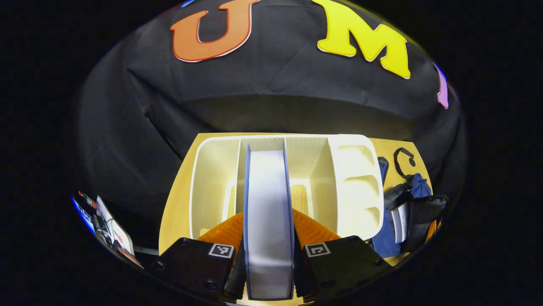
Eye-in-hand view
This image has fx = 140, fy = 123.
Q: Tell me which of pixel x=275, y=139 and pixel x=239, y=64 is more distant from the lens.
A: Pixel x=239, y=64.
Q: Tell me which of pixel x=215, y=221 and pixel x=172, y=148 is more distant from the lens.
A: Pixel x=172, y=148.
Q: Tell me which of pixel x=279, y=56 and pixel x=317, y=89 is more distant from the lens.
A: Pixel x=317, y=89.
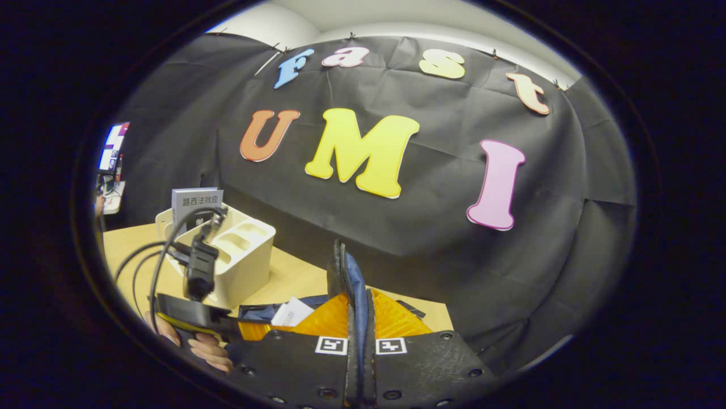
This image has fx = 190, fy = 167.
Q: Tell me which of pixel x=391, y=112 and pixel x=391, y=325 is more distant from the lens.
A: Pixel x=391, y=112.
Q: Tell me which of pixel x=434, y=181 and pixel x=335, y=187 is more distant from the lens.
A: Pixel x=335, y=187.
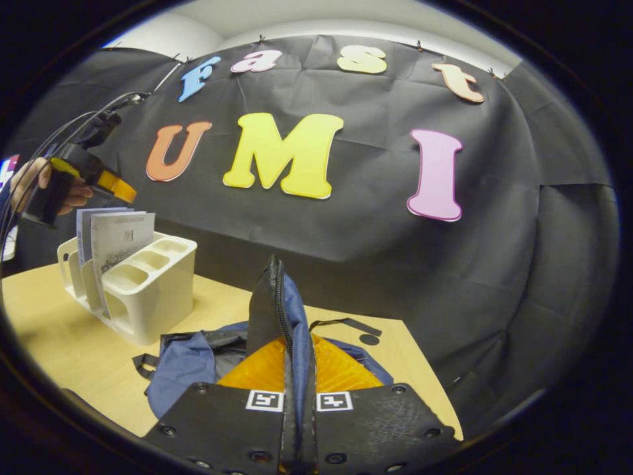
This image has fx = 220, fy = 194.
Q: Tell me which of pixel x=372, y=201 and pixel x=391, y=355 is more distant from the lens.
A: Pixel x=372, y=201.
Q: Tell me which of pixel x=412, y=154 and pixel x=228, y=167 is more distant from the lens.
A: Pixel x=228, y=167.
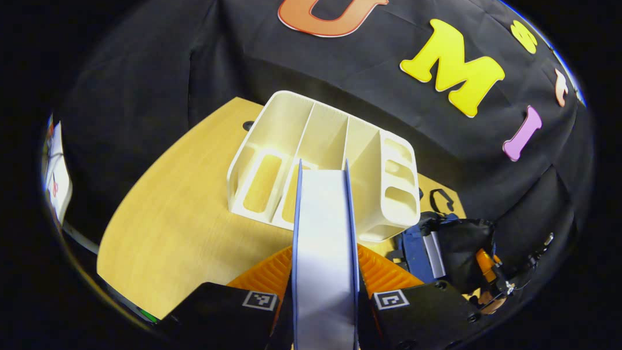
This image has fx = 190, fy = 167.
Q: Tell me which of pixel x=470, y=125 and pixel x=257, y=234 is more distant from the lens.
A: Pixel x=470, y=125.
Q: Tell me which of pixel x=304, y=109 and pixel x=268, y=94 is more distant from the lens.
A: Pixel x=268, y=94.
